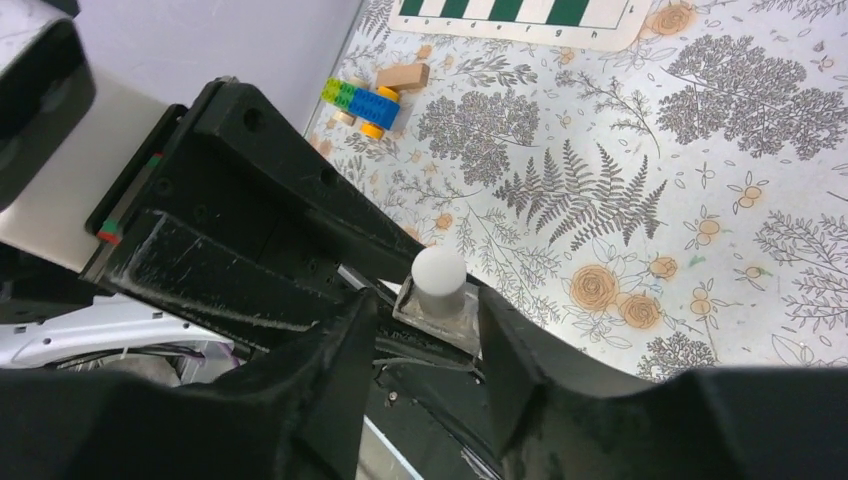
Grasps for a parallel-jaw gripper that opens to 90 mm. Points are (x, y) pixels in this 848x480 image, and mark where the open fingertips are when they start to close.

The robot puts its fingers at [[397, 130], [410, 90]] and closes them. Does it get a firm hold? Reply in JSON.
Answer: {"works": false, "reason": "finger_hits_object"}

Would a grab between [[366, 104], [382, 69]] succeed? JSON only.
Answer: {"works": false, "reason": "finger_hits_object"}

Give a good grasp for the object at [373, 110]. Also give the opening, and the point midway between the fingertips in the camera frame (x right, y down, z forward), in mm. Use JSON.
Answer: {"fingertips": [[360, 127], [377, 89]], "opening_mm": 52, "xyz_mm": [-75, -172, 545]}

